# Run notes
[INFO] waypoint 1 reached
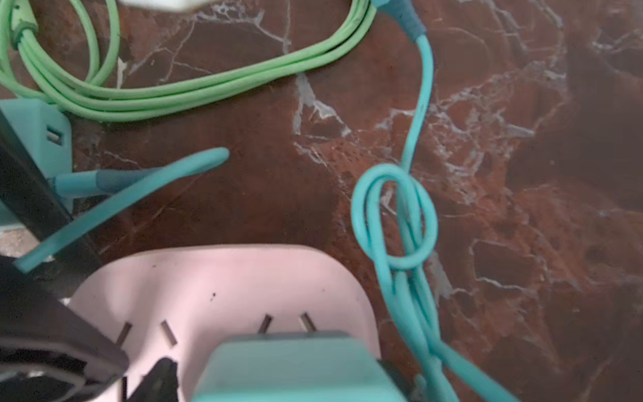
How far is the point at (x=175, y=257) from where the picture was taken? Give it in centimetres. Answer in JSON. {"result_cm": 10.3}
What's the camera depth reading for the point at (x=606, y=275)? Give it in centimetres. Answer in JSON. {"result_cm": 16.1}
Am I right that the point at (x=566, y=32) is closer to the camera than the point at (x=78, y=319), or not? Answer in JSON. {"result": false}
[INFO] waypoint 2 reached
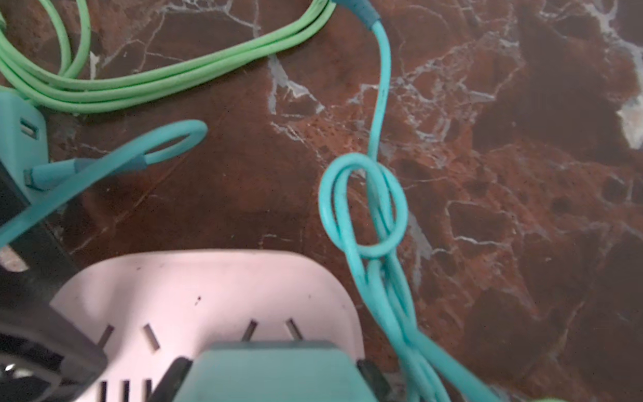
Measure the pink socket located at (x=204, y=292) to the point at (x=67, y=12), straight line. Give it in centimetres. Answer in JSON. {"result_cm": 12.9}
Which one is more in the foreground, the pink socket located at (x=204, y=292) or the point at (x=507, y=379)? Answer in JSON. {"result": "pink socket located at (x=204, y=292)"}
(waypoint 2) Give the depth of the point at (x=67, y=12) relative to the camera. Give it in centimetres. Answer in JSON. {"result_cm": 13.1}
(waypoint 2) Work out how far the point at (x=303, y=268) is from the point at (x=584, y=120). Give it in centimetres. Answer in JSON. {"result_cm": 14.9}
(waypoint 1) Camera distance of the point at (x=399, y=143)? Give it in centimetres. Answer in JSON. {"result_cm": 15.1}
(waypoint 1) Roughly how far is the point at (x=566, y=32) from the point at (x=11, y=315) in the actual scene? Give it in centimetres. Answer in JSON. {"result_cm": 21.4}
